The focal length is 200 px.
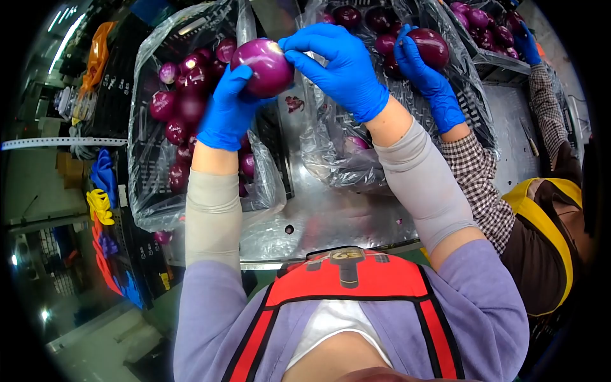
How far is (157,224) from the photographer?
35.9 centimetres

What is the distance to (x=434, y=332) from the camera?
0.125 m

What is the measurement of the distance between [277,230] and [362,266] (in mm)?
328

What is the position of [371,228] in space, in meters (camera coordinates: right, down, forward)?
(0.208, 0.114, 0.517)

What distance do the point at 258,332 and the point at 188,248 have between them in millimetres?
178

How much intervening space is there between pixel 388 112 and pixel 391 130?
0.87 inches

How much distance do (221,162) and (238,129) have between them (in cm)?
5.1

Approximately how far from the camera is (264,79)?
201mm

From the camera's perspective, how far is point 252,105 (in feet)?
0.856

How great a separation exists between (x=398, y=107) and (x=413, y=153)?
6.0cm

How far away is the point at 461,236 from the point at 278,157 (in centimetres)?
42.8

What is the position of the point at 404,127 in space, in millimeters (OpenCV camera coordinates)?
(127, -72, 200)

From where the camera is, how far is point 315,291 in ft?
0.725

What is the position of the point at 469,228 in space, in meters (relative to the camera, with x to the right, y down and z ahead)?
(0.238, 0.056, 0.190)

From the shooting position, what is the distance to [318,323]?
188 mm

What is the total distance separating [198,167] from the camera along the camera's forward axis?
0.833ft

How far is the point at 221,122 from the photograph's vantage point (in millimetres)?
224

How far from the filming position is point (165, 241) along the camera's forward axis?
57.1 cm
